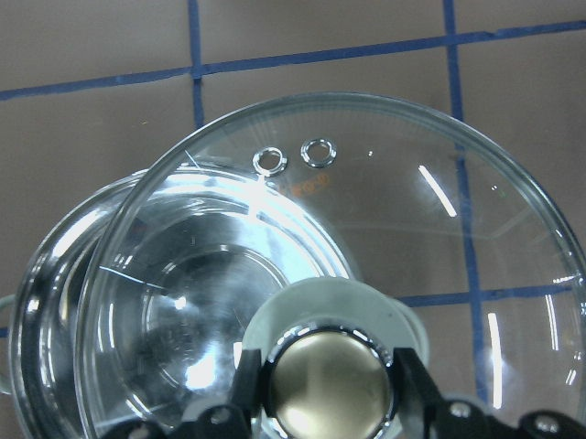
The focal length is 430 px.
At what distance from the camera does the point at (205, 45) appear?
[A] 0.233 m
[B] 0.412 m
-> B
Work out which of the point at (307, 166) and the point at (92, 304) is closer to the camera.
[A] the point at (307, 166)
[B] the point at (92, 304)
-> B
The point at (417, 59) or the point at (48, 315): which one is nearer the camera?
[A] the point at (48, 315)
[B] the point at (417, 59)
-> A
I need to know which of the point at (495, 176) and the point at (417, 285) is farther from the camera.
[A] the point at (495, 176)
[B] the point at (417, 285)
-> B
